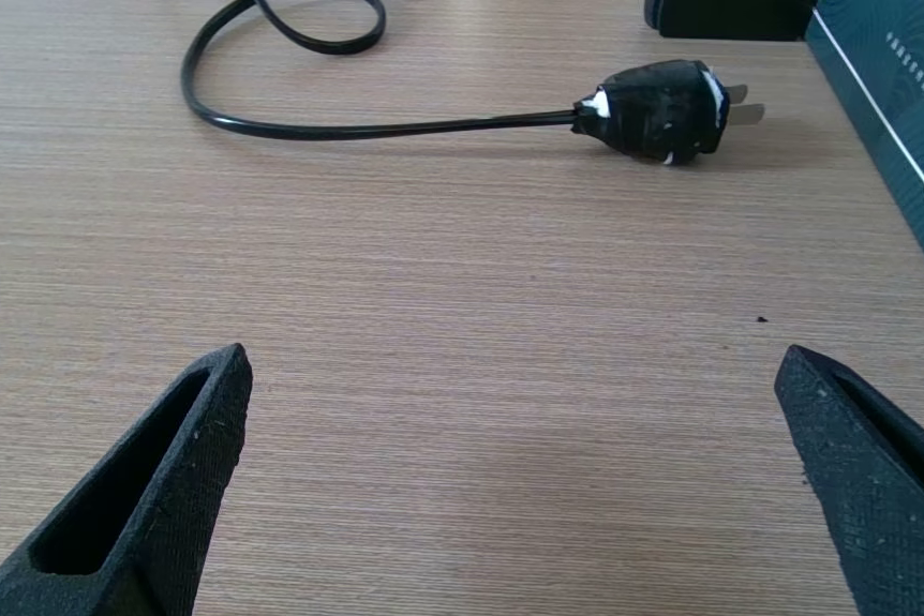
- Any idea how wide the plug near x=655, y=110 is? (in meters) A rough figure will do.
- Somewhere near 0.03 m.
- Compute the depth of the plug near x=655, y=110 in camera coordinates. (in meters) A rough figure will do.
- Roughly 0.22 m from the viewpoint.
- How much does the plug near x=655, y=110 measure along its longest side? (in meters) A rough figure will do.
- About 0.06 m, I think.
